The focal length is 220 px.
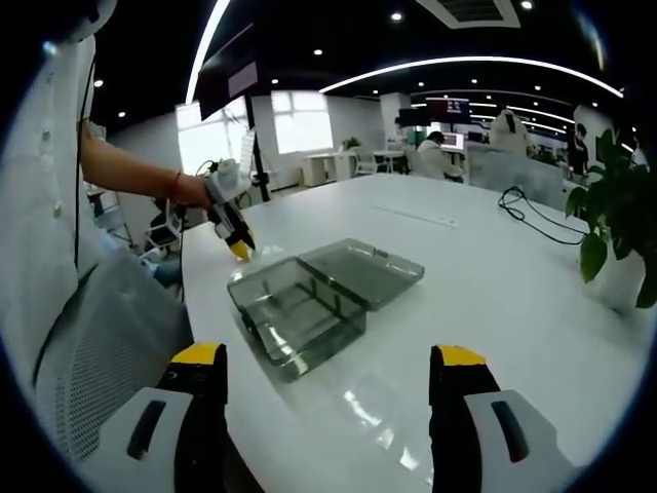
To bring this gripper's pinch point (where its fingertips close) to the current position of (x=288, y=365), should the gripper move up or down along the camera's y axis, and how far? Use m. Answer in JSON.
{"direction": "down", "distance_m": 0.040}

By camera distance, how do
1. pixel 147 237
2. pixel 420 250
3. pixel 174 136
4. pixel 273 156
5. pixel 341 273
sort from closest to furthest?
pixel 341 273 < pixel 420 250 < pixel 147 237 < pixel 174 136 < pixel 273 156

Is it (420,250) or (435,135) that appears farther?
(435,135)

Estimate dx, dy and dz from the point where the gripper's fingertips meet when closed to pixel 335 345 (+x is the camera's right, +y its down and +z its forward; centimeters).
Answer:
(0.2, 3.4, 8.1)

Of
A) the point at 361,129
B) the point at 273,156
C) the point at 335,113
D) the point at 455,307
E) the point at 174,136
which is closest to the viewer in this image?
the point at 455,307

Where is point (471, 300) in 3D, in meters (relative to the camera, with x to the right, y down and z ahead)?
(0.199, 0.069, 0.252)

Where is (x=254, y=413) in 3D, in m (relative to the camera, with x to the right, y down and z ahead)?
(-0.072, 0.154, 0.155)

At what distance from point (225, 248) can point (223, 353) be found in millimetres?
463

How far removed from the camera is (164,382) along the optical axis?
2.52 inches

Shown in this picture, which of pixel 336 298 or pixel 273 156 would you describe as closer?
pixel 336 298

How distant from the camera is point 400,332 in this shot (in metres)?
0.232

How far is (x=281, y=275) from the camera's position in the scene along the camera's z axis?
324 millimetres

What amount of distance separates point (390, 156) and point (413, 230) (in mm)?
3310

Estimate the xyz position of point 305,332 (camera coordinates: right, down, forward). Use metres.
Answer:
(-0.029, 0.098, 0.250)

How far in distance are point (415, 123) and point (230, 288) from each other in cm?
388.9

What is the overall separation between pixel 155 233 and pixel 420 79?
6146mm

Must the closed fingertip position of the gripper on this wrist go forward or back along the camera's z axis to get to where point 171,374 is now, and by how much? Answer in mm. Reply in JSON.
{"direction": "back", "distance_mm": 55}

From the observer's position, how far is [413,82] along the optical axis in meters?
4.026

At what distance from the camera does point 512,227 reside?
0.432m

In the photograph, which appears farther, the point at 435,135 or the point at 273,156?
the point at 273,156

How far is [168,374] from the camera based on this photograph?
0.229ft

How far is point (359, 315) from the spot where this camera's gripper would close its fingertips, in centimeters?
9.0

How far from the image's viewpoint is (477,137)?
4506 mm

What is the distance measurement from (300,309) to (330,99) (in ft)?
20.580

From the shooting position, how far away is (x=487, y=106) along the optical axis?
3.715m

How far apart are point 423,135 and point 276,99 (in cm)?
356.8

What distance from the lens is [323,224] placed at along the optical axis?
0.576 m
